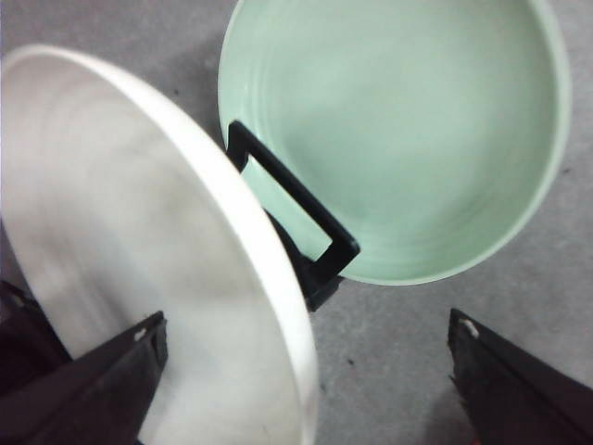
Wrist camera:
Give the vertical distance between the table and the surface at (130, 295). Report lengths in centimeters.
5.5 cm
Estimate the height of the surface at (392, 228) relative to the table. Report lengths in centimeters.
5.1 cm
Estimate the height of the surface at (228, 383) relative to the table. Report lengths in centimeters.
7.3 cm
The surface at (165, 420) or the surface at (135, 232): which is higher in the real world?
The surface at (135, 232)
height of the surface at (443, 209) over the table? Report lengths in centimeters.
7.8 cm
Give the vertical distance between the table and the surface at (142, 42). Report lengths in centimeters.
0.0 cm
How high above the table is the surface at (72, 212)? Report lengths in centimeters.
7.0 cm
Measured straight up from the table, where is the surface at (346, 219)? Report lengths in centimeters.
3.6 cm
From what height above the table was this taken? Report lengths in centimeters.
29.7 cm
